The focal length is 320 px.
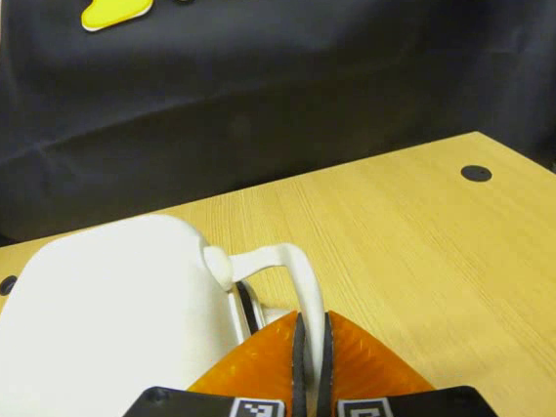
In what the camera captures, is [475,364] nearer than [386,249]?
Yes

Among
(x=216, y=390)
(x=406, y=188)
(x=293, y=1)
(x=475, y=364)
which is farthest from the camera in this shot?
(x=406, y=188)

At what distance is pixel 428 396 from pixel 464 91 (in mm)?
602

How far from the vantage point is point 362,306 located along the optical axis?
0.294 m

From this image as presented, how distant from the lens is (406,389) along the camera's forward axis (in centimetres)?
7.5

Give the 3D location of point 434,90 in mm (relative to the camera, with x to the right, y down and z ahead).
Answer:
(275, -239, 463)

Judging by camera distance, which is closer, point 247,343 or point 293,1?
point 247,343

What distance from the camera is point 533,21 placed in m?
0.370

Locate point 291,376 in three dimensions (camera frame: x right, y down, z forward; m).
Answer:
(0.002, 0.064, 0.090)

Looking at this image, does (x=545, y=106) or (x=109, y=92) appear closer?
(x=109, y=92)

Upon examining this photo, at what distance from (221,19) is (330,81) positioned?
19.7cm

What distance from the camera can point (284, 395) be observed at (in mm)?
79

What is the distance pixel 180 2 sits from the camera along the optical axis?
1.044 ft

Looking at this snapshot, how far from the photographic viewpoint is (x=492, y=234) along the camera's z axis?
33.0cm

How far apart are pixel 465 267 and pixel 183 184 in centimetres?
42.9

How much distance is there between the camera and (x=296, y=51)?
1.278 ft

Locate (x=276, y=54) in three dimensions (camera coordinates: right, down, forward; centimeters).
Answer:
(-0.9, -24.6, 38.8)

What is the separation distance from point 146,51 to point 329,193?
1.198ft

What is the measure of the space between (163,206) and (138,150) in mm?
119

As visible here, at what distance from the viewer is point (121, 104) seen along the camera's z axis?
387mm

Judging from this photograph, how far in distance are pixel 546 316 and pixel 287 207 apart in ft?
1.253

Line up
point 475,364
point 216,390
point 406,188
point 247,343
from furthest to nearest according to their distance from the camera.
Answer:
point 406,188, point 475,364, point 247,343, point 216,390

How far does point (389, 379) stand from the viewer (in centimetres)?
8.3
